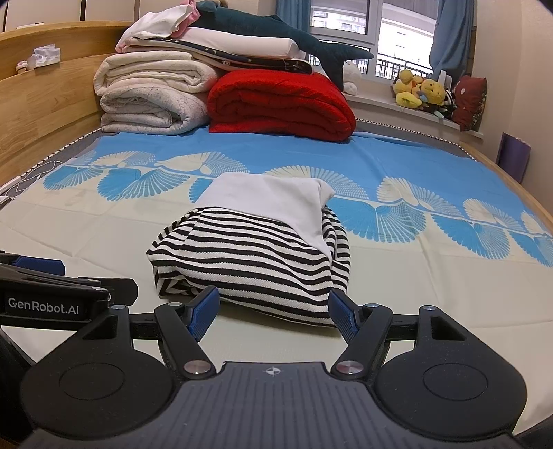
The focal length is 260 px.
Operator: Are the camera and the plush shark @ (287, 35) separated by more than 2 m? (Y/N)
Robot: N
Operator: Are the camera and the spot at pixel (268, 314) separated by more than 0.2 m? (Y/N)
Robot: Y
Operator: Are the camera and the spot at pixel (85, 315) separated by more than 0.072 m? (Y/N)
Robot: Y
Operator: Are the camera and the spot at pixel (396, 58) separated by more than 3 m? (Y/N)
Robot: N
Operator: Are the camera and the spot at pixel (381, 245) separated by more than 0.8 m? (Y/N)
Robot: N
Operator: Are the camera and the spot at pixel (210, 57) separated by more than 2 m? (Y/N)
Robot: N
